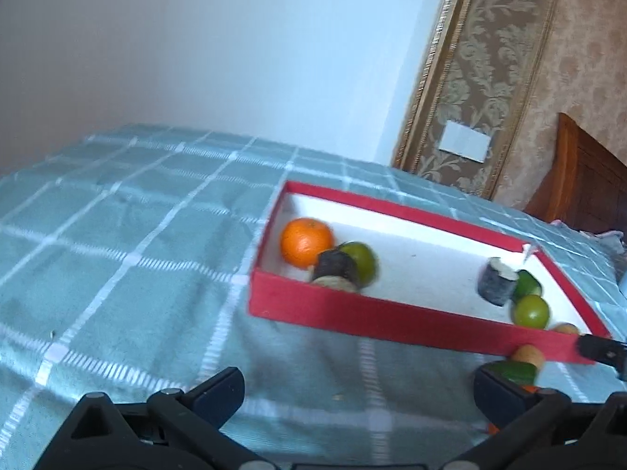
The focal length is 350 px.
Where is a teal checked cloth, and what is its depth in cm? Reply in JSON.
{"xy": [112, 252], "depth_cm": 21.9}
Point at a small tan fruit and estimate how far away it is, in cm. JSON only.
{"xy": [530, 354], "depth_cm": 22.4}
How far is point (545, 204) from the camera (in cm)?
112.7
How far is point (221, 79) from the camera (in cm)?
70.2
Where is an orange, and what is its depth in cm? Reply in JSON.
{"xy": [307, 242], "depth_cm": 25.3}
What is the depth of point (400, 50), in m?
0.79
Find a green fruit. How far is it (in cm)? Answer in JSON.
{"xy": [362, 261], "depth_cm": 25.3}
